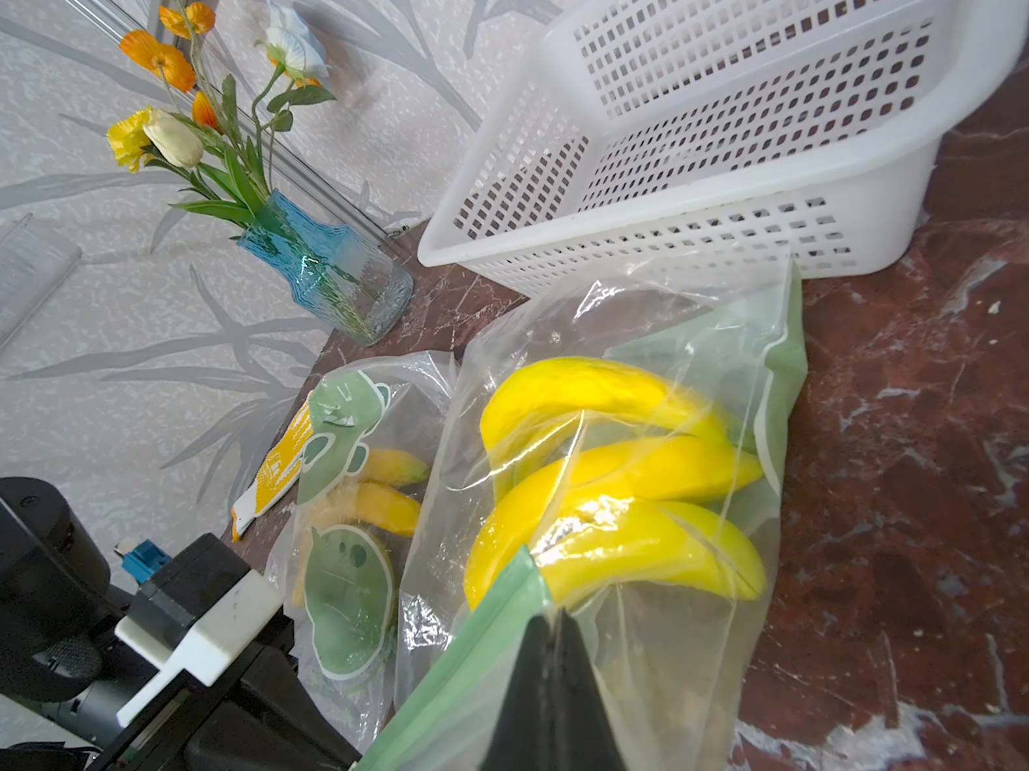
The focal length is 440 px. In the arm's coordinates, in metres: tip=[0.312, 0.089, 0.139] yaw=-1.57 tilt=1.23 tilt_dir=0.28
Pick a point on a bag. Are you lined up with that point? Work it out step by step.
Bag: pixel (573, 400)
Spot straight below the gripper: (756, 691)
Offset right in the picture: about -0.039 m
Offset up in the picture: about 0.115 m
Picture right, in the arm's axes = (cos(yaw), sin(yaw)) = (cos(-1.57), sin(-1.57)) = (0.001, -1.000)
Picture up, in the arm's axes = (-sin(yaw), cos(yaw)) = (1.000, 0.001)
Move = offset right * picture right + offset up * picture up = -0.039 * (0.001, -1.000) + 0.115 * (1.000, 0.001) = (0.115, 0.039) m
New position = tip + move = (0.312, 0.089) + (0.115, 0.039) = (0.427, 0.128) m
Length of the move = sqrt(0.115^2 + 0.039^2) = 0.121 m
Lined up (within 0.02 m)? 0.121 >= 0.02, so no
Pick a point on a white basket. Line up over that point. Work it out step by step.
White basket: pixel (682, 107)
Spot straight below the gripper: (756, 691)
Offset right in the picture: about 0.054 m, after correcting for the viewing angle (in raw pixels, the point is left of the landing spot)
Offset up in the picture: about 0.404 m
Picture right, in the arm's axes = (cos(yaw), sin(yaw)) = (cos(-1.57), sin(-1.57)) = (0.001, -1.000)
Picture up, in the arm's axes = (-sin(yaw), cos(yaw)) = (1.000, 0.001)
Move = offset right * picture right + offset up * picture up = 0.054 * (0.001, -1.000) + 0.404 * (1.000, 0.001) = (0.404, -0.054) m
New position = tip + move = (0.312, 0.089) + (0.404, -0.054) = (0.716, 0.035) m
Length of the move = sqrt(0.404^2 + (-0.054)^2) = 0.408 m
Lined up before moving (within 0.02 m)? 0.408 >= 0.02, so no
